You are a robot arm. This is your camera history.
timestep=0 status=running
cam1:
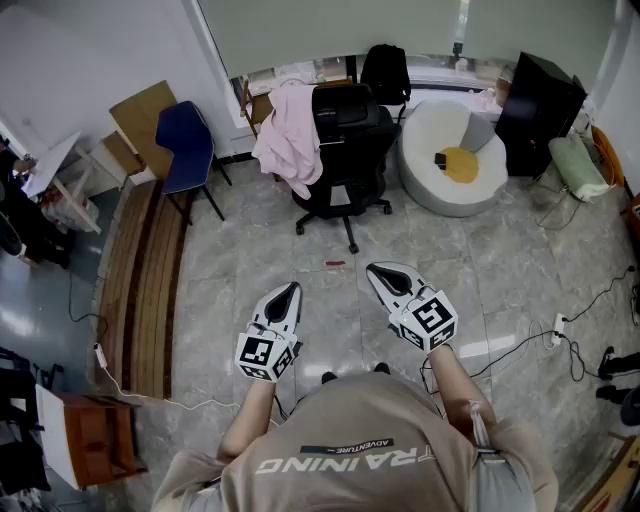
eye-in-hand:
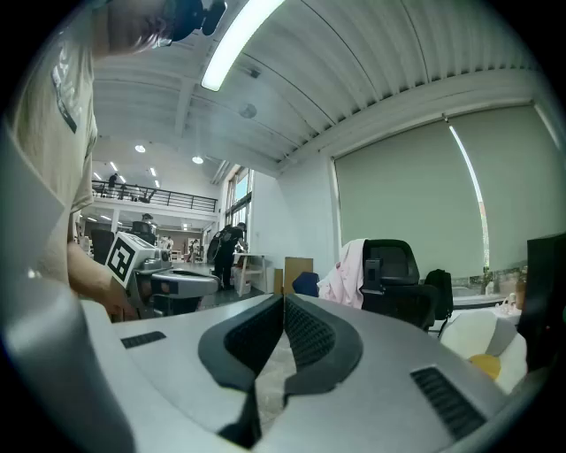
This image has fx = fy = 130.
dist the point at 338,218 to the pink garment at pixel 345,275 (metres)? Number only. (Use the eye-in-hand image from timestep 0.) 1.42
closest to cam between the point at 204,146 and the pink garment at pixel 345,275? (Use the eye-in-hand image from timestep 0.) pink garment at pixel 345,275
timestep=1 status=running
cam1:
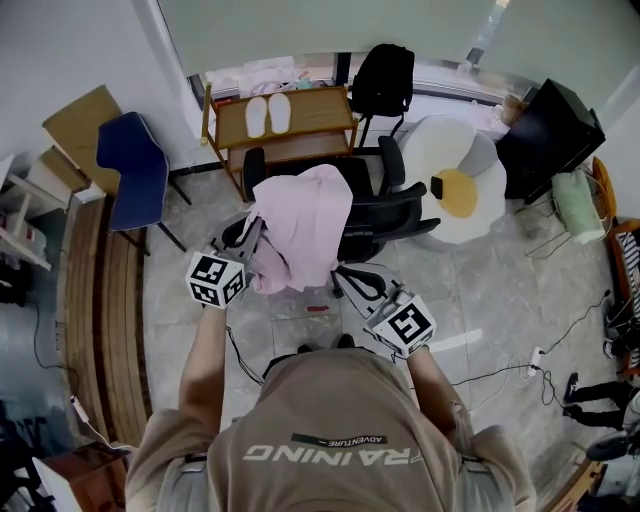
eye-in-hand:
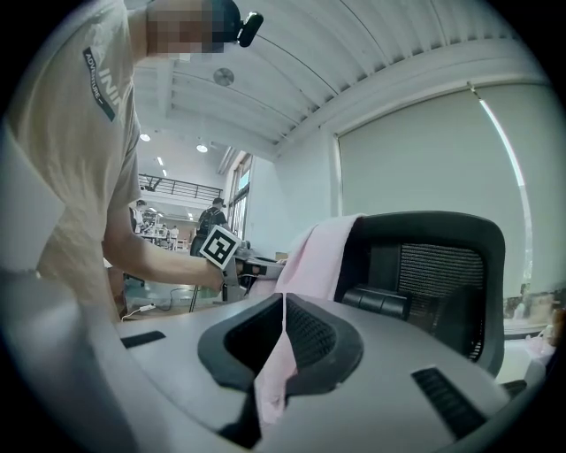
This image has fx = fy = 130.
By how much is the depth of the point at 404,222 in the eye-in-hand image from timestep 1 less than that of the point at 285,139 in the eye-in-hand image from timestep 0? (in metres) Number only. 1.89
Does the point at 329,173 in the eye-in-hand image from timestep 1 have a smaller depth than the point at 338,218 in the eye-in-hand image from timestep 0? yes
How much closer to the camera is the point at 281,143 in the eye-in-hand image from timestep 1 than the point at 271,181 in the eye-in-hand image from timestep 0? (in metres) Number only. 0.85
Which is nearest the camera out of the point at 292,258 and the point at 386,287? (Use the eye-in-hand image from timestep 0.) point at 386,287
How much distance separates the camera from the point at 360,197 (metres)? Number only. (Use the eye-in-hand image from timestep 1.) 1.29
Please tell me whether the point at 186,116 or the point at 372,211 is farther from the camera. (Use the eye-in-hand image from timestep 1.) point at 186,116
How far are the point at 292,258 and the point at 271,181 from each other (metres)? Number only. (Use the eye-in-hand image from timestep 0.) 1.81
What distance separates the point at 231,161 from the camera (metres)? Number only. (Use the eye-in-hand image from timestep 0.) 2.16
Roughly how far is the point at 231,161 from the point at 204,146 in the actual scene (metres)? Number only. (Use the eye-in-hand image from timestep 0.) 0.52
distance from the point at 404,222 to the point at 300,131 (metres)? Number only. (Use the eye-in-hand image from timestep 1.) 2.17
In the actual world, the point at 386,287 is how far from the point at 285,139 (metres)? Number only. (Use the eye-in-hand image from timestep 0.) 2.35
